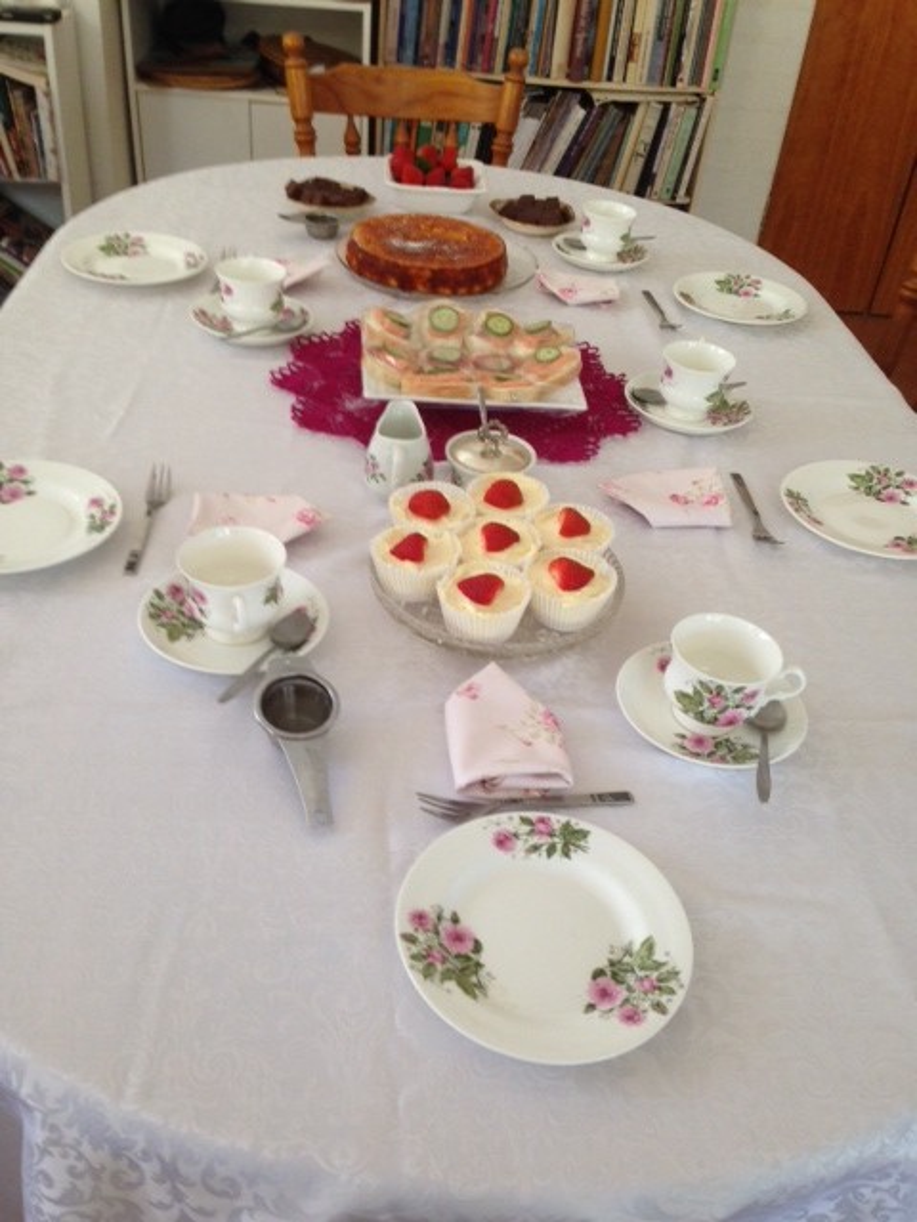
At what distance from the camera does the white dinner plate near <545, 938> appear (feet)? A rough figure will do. ~4 feet
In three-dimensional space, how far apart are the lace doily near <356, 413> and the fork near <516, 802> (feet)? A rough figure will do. ~2 feet
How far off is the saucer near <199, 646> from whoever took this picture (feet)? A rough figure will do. ~4 feet
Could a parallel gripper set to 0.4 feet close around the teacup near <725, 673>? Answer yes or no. yes
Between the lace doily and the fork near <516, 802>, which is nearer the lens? the fork
